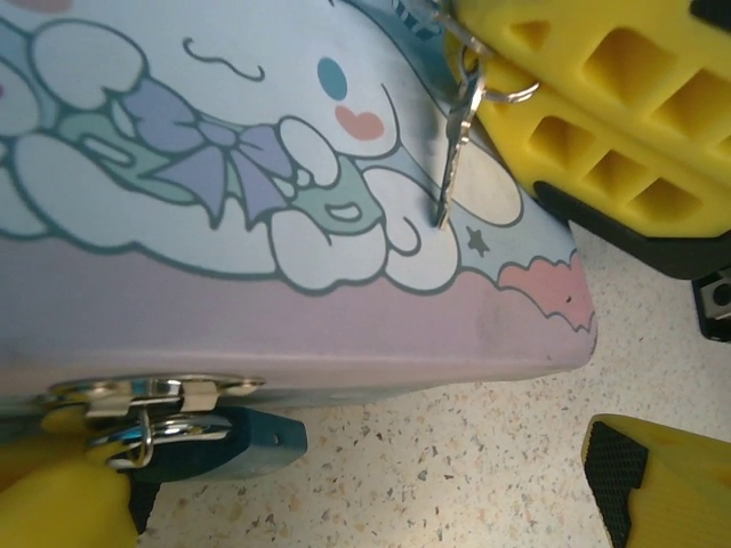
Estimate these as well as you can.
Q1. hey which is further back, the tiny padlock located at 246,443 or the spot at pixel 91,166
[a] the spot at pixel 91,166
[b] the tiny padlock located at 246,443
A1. [b] the tiny padlock located at 246,443

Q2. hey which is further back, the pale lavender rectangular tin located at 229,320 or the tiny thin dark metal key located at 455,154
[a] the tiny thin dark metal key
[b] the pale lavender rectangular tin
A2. [a] the tiny thin dark metal key

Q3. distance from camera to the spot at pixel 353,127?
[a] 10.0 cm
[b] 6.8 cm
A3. [b] 6.8 cm

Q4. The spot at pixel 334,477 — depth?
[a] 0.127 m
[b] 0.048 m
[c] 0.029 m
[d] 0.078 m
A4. [a] 0.127 m

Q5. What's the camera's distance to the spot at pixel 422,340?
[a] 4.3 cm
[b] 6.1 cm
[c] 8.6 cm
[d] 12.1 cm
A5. [b] 6.1 cm

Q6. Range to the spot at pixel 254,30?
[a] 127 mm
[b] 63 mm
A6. [b] 63 mm

